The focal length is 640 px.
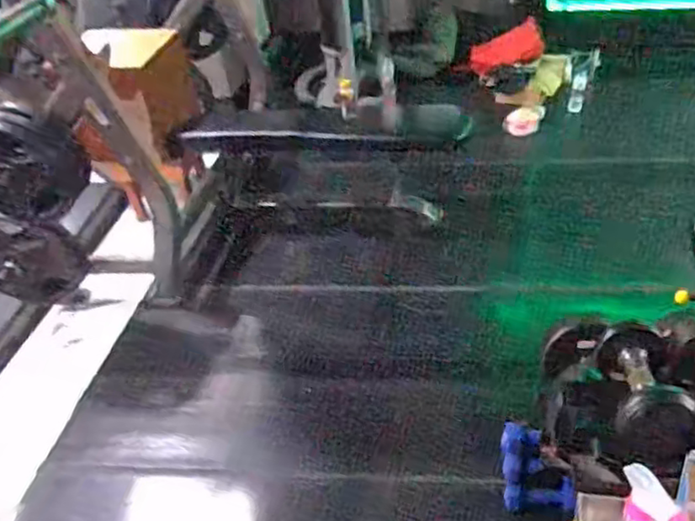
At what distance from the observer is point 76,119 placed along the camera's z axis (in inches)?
95.48

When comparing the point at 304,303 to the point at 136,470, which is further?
the point at 304,303

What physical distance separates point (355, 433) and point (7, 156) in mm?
1339

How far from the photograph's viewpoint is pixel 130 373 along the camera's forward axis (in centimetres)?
251.8

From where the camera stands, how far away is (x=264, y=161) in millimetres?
2913

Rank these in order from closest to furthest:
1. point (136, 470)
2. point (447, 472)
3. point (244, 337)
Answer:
point (447, 472)
point (136, 470)
point (244, 337)

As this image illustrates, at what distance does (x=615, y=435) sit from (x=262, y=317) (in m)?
2.044

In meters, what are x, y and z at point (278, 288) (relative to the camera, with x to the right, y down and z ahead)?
(-0.288, 0.127, 2.786)

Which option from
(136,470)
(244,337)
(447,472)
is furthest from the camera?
(244,337)

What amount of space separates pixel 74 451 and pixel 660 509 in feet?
7.185

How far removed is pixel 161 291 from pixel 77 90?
2.698 feet

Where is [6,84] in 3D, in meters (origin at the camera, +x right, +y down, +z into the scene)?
(-1.162, -0.591, 2.437)

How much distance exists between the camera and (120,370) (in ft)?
8.216

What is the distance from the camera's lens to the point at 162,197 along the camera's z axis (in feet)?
8.721

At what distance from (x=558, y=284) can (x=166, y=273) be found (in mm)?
1680

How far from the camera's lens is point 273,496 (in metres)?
1.880

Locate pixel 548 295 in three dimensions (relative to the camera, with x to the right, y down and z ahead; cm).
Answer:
(87.4, 15.1, 271.2)

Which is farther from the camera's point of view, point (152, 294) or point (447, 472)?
point (152, 294)

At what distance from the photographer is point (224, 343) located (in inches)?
104.00

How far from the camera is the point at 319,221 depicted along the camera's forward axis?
287.6 cm

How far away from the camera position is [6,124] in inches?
86.64

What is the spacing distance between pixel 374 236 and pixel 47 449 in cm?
147.9
